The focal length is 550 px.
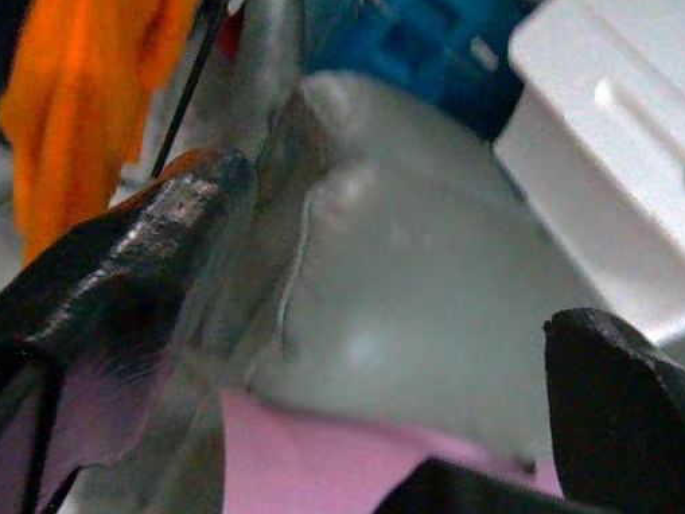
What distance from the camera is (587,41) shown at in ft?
1.581

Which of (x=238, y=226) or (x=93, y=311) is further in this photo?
(x=238, y=226)

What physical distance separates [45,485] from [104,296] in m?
0.025

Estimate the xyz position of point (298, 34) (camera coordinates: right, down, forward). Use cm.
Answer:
(-6.9, -35.0, 85.1)

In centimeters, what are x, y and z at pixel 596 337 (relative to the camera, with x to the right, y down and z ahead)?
(4.1, 1.3, 8.6)

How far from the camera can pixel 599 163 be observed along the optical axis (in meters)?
0.466

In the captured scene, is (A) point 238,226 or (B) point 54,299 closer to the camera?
(B) point 54,299

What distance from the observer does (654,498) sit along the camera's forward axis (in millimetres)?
68

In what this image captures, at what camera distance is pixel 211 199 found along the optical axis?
78mm

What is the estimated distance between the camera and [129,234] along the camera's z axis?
0.065 m

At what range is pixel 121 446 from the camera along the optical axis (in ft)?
0.262

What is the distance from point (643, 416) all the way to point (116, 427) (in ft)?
0.230

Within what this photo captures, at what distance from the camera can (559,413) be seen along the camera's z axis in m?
0.094

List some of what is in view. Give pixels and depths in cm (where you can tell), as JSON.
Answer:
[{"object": "white box", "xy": [654, 160], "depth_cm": 43.9}, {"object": "pink cloth", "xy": [331, 472]}, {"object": "grey cushion", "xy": [424, 296]}]

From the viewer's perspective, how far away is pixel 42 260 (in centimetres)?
6.7

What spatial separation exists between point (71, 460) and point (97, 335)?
0.020m

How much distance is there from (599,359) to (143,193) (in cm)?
7.3
